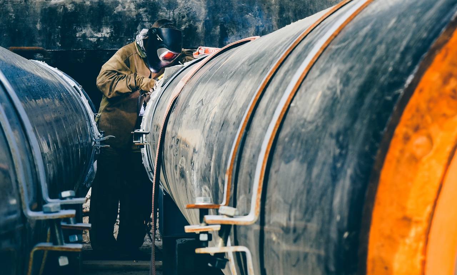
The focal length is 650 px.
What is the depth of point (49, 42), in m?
4.974
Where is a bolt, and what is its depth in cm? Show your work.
Position in the image: (56, 229)
Edges: (50, 203), (64, 265)
Apparent size = sqrt((64 - 50)**2 + (265 - 203)**2) = 64 px
Real size ~ 23.4 cm
Depth = focal length * real size / apparent size = 650 * 23.4 / 64 = 237.7 cm
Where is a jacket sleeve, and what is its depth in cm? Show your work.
Position in the image: (120, 79)
Edges: (98, 75), (153, 85)
Apparent size = sqrt((153 - 98)**2 + (85 - 75)**2) = 56 px
Real size ~ 39.9 cm
Depth = focal length * real size / apparent size = 650 * 39.9 / 56 = 463.1 cm
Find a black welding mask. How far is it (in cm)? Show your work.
Position in the image: (162, 47)
Edges: (152, 71), (171, 29)
Apparent size = sqrt((171 - 152)**2 + (71 - 29)**2) = 46 px
Real size ~ 32.2 cm
Depth = focal length * real size / apparent size = 650 * 32.2 / 46 = 455.0 cm
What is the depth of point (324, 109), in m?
2.165
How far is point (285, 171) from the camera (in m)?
2.204
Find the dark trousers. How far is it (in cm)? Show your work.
Position in the image: (122, 194)
Edges: (116, 247), (122, 150)
Apparent size = sqrt((122 - 116)**2 + (247 - 150)**2) = 97 px
Real size ~ 71.5 cm
Depth = focal length * real size / apparent size = 650 * 71.5 / 97 = 479.1 cm
